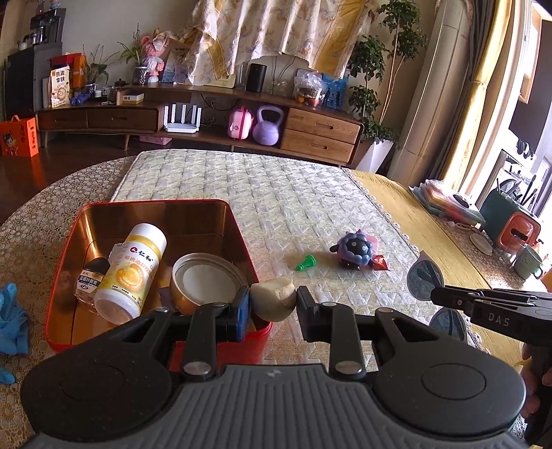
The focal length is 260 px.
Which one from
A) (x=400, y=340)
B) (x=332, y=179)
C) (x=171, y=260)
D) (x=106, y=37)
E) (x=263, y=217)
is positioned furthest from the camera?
(x=106, y=37)

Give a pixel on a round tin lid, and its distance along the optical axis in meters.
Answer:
(207, 280), 0.235 meters

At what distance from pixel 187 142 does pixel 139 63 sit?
2.398ft

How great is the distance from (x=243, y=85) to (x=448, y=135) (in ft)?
4.962

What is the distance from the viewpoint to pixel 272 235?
1.223ft

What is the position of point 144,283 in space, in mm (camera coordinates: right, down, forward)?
(-117, 48, 211)

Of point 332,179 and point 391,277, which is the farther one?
point 332,179

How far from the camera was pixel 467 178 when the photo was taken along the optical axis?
1.463 metres

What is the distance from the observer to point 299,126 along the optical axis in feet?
5.146

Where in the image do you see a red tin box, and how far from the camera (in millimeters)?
[154,205], 276 millimeters

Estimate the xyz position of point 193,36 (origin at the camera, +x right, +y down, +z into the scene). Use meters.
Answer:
(-0.534, -1.304, 1.317)

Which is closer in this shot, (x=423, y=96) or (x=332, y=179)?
(x=332, y=179)

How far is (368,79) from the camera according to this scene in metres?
1.535

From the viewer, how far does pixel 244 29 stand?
133.3 centimetres

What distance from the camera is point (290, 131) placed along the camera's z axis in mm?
1587

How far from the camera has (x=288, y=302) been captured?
12.7 cm

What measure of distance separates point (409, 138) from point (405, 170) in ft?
0.807

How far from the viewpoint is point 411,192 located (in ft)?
2.187

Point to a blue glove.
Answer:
[12, 318]

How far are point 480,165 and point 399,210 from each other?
60.30 inches

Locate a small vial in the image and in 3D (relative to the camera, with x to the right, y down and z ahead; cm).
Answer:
[90,280], at (-18.1, 5.0, 20.7)
